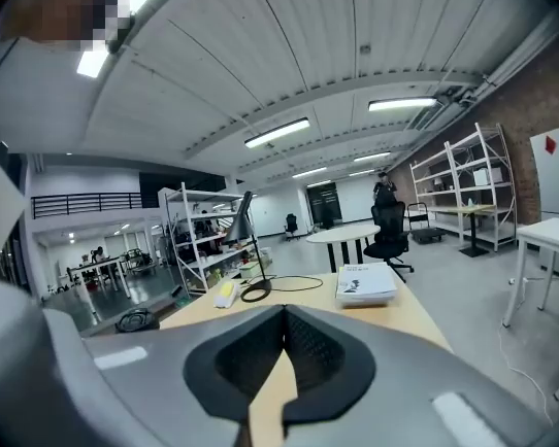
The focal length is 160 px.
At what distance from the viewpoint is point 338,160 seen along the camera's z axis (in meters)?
4.679

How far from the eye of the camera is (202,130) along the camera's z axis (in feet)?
7.494

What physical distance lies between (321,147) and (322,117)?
0.999 meters

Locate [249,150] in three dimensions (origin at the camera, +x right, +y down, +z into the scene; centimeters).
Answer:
(-72.4, -172.7, 349.4)

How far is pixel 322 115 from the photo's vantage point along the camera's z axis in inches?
100.15

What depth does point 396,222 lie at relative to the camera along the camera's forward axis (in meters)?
1.777

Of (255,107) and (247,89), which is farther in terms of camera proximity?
(255,107)

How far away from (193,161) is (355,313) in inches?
145.91

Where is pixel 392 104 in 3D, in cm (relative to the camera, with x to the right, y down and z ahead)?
(163.9, -178.6, 166.4)

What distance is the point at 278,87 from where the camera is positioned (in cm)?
171.7

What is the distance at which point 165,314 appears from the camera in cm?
173.5

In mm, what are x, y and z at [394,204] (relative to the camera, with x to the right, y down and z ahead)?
(1544, -272, 1801)

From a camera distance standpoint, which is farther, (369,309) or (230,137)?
(230,137)

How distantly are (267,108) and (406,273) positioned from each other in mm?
3092

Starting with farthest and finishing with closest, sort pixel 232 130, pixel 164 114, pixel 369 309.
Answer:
pixel 232 130
pixel 164 114
pixel 369 309

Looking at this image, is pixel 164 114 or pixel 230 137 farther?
pixel 230 137

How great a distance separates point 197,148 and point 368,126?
3.724m

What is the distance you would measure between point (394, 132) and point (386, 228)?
2.786 m

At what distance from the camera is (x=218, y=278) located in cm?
258.9

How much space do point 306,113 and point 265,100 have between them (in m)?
0.851

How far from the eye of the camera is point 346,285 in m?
0.481

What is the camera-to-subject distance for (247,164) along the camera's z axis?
14.028ft

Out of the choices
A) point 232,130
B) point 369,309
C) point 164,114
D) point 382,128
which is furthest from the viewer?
point 382,128
